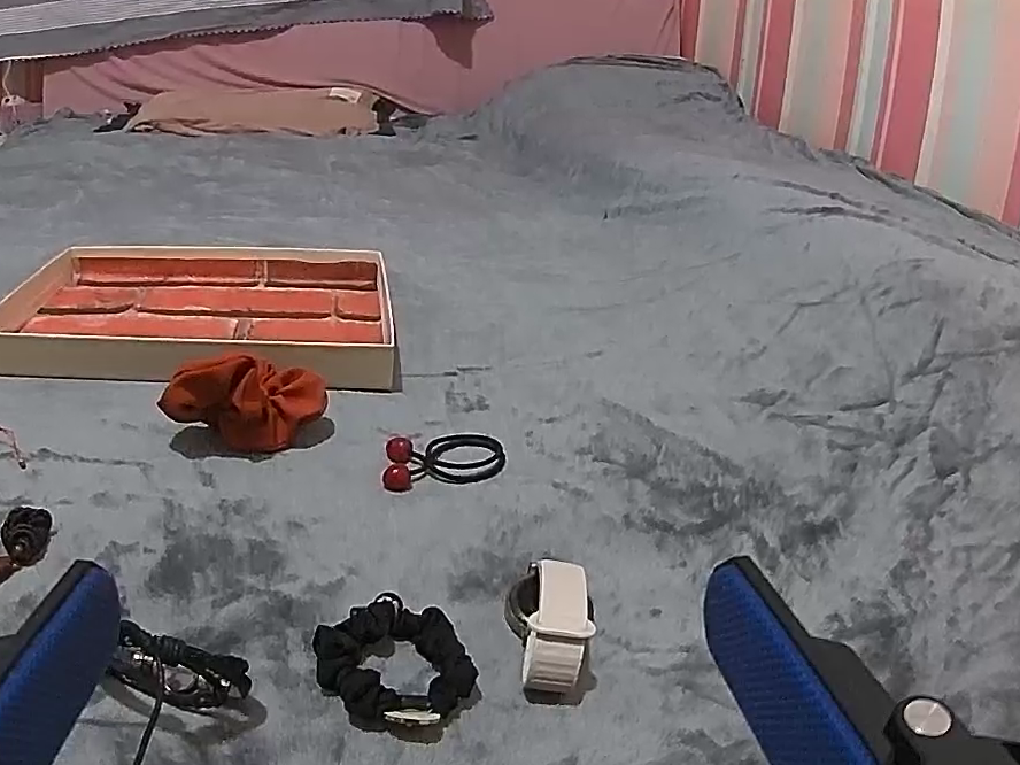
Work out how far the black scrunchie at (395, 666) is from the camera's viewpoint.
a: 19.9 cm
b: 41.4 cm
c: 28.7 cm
c
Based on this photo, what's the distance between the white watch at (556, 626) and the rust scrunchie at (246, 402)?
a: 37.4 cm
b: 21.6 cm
b
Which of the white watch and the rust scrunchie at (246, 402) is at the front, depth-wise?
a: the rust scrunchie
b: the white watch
b
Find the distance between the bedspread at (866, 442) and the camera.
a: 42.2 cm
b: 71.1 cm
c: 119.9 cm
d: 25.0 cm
a
